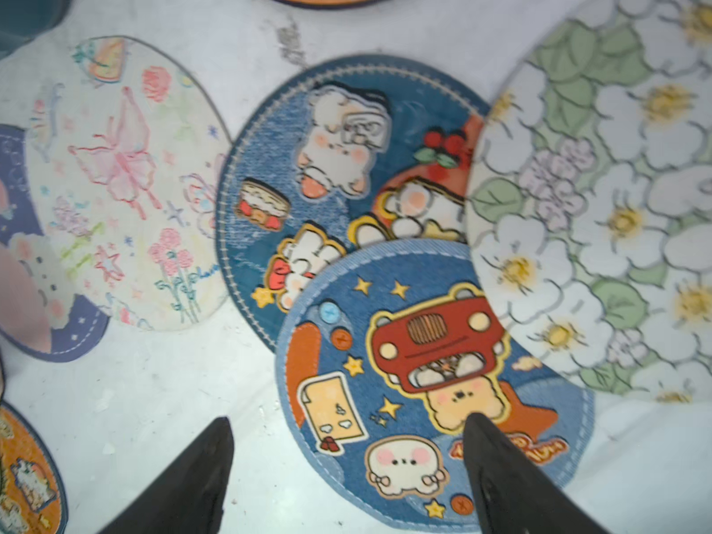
Between the surface at x=182, y=240 and the surface at x=491, y=227, the distance is 192 millimeters.
Of the surface at x=356, y=486 and the surface at x=491, y=227, nearest the camera position is the surface at x=491, y=227.
From the lens, the surface at x=608, y=406 is about 166 millimeters away.
Between the surface at x=68, y=127 and the surface at x=262, y=44, the one that comes first in depth is the surface at x=262, y=44.
